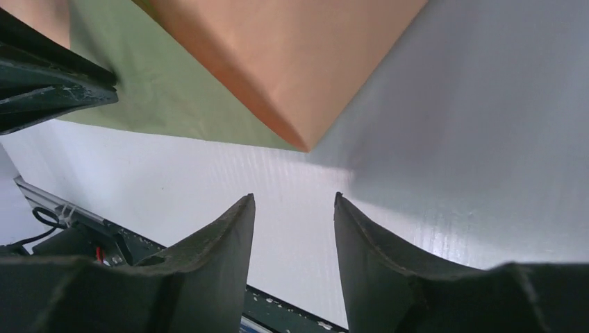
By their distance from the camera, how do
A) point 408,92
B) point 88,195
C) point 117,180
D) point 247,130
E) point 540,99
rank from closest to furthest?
point 540,99 < point 408,92 < point 247,130 < point 117,180 < point 88,195

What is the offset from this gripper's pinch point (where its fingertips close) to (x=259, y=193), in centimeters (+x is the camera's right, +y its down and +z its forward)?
(-2.3, 0.1, 4.7)

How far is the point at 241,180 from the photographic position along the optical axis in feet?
0.656

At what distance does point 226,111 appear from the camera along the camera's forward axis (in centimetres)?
17.8

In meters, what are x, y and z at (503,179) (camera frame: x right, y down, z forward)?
(0.079, 0.005, 0.113)

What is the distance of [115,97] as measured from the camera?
22.2 cm

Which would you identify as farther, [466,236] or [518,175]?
[466,236]

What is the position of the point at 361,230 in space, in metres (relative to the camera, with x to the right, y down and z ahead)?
(0.021, 0.021, 0.097)

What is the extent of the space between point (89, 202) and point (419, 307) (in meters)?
0.466

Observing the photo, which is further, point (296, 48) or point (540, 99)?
point (296, 48)

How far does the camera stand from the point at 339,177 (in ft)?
0.509

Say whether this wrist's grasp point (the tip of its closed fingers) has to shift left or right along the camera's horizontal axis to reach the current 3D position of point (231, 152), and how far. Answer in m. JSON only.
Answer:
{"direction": "left", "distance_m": 0.041}

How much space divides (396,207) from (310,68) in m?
0.077

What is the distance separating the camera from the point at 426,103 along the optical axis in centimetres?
11.6

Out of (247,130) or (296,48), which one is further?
(247,130)

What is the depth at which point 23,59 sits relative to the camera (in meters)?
0.173

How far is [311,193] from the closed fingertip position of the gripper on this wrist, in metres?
0.024

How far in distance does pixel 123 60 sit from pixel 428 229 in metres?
0.223

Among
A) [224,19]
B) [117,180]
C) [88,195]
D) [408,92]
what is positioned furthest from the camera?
[88,195]

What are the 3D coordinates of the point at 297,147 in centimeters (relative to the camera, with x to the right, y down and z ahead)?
(0.0, -1.0, 16.0)

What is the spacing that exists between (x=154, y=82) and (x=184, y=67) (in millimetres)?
36

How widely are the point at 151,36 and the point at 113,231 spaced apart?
30.1 centimetres

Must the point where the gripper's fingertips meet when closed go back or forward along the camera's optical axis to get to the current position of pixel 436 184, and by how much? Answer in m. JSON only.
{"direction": "back", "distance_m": 0.021}

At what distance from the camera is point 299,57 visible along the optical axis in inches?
5.38

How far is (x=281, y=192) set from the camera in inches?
7.27

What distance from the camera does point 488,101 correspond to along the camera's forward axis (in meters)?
0.105

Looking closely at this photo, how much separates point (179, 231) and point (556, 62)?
0.956 ft
